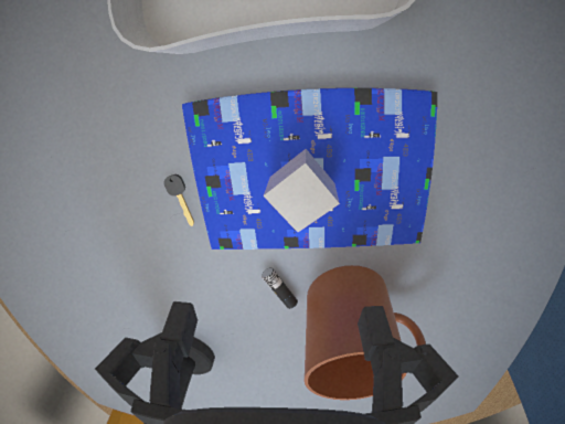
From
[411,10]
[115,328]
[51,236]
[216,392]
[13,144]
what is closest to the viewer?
[411,10]

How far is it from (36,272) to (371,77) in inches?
21.72

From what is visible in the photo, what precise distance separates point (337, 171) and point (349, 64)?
0.084 m

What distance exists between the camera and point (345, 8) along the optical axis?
16.1cm

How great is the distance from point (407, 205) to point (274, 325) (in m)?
0.208

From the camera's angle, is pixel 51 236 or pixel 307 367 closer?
pixel 307 367

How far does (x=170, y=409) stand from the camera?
7.3cm

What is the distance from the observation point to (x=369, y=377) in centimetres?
23.0

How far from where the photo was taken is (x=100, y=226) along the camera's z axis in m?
0.275

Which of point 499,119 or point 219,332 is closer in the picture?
point 499,119

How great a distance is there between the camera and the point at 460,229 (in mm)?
238

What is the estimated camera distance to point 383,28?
167 mm

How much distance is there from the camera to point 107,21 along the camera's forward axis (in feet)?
0.564

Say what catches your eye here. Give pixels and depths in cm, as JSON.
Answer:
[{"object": "key", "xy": [178, 191], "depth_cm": 24.1}, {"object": "battery", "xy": [279, 288], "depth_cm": 27.1}, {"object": "cube", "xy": [301, 191], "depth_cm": 18.3}, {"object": "book", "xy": [344, 142], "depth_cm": 20.1}, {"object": "mug", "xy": [340, 331], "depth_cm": 20.0}]

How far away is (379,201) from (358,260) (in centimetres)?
7.0

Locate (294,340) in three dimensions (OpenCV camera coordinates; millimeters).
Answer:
(15, 164, 331)

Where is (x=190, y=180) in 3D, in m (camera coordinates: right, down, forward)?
(-0.082, -0.028, 0.239)

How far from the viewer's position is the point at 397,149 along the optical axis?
7.84 inches
